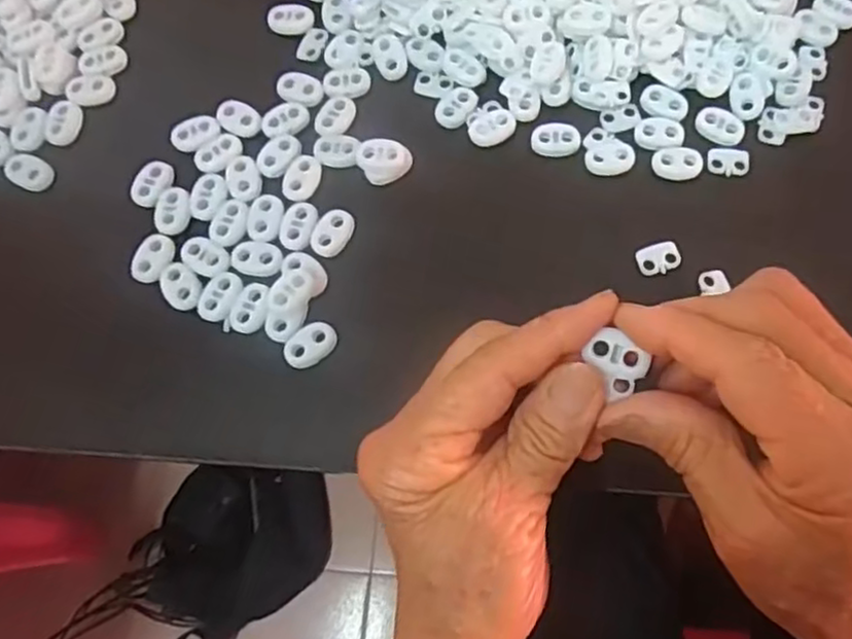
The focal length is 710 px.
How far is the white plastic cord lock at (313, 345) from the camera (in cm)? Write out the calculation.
Endpoints: (289, 365), (331, 326)
True size ≈ 2.4 cm
Size in pixels = √((331 - 289)² + (365 - 326)²) = 57 px
Distance from the camera = focal length × true size / size in pixels = 710 × 2.4 / 57 = 29.9 cm
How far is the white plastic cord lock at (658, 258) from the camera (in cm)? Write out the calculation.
Endpoints: (637, 267), (679, 250)
True size ≈ 2.0 cm
Size in pixels = √((679 - 637)² + (267 - 250)²) = 45 px
Distance from the camera = focal length × true size / size in pixels = 710 × 2.0 / 45 = 31.6 cm
